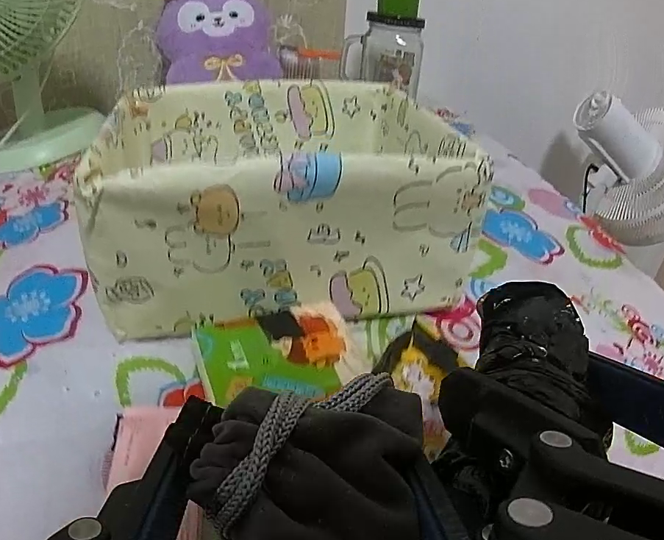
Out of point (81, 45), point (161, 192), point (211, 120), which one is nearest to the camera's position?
point (161, 192)

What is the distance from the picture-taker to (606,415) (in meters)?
0.118

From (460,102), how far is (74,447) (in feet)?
2.447

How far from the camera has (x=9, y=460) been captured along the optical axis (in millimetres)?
157

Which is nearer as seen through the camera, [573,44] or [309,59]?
[309,59]

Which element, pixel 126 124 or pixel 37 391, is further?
pixel 126 124

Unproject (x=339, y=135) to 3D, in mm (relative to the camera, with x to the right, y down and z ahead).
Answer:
(7, -102, 333)

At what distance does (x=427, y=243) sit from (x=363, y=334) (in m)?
0.061

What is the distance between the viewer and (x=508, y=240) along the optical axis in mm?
349

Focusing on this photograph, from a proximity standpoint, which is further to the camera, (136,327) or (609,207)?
(609,207)

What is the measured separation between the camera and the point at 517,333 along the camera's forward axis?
0.132 m

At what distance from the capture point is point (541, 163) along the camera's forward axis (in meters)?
0.845

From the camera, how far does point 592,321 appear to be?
0.278m

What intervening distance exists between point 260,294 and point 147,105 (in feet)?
0.561

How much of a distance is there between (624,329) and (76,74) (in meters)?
0.691

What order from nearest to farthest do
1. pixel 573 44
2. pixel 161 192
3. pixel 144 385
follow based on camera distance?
pixel 161 192 → pixel 144 385 → pixel 573 44

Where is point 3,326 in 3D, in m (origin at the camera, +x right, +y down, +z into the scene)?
(-0.200, 0.029, 0.222)

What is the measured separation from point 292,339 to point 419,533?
12.9 centimetres

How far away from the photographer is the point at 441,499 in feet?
0.268

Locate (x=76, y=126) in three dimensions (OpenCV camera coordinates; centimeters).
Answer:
(-29.7, -18.1, 45.9)

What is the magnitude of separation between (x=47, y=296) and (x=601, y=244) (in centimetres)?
45.5

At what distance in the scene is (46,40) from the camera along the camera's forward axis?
339 millimetres

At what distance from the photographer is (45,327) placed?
0.740 ft
